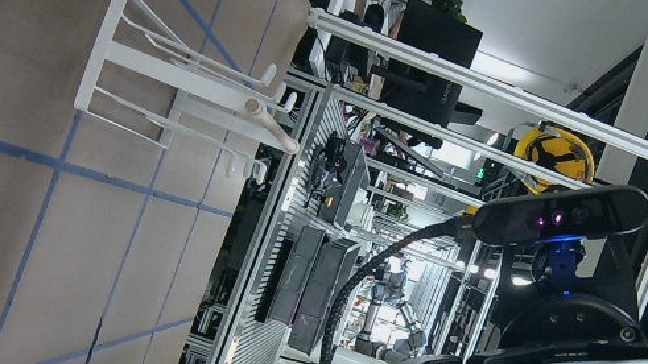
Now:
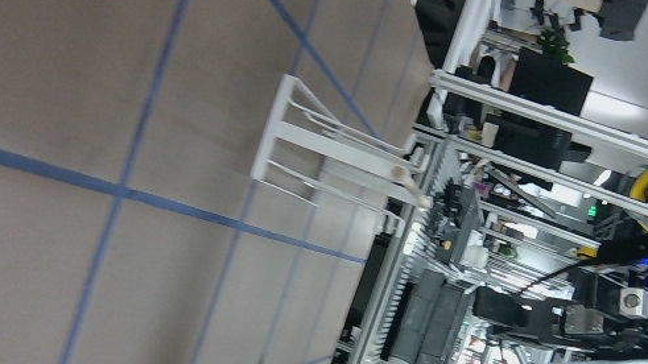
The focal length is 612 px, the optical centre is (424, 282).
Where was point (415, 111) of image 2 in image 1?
[289, 51]
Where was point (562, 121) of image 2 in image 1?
[447, 74]
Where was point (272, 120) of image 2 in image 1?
[101, 40]
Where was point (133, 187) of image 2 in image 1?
out of view
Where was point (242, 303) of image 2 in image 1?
[69, 258]
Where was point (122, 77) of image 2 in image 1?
out of view
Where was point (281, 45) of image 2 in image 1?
out of view
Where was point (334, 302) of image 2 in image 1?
[196, 259]
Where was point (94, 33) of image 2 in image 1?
out of view
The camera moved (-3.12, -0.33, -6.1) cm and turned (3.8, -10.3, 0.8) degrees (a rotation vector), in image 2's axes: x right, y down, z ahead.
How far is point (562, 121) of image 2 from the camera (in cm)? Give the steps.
In image 1: (447, 74)
Lens distortion: small
With the camera's turn undone = (447, 74) rotated by (-3.8, 10.3, -0.8) degrees = (555, 113)
Disparity in y = 113 - 121 = -8 px, too small to triangulate
Estimated depth ~ 141.7 cm
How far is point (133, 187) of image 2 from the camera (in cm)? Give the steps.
In image 1: out of view, so can't triangulate
Estimated depth ~ 52.3 cm
